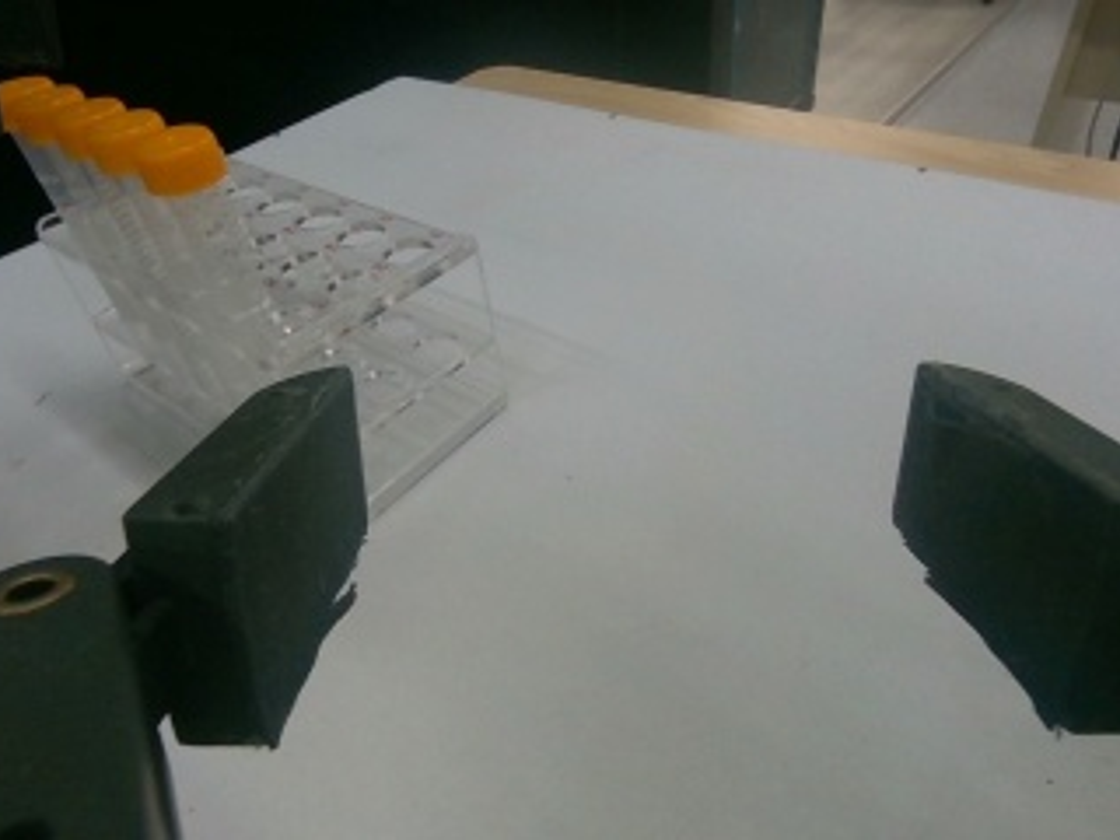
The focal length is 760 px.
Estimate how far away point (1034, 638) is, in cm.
7.8
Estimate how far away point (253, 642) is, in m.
0.071
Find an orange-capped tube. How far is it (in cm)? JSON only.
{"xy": [75, 120], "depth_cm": 22.0}
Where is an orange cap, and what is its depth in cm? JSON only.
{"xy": [176, 159], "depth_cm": 19.3}
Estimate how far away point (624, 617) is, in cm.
22.0
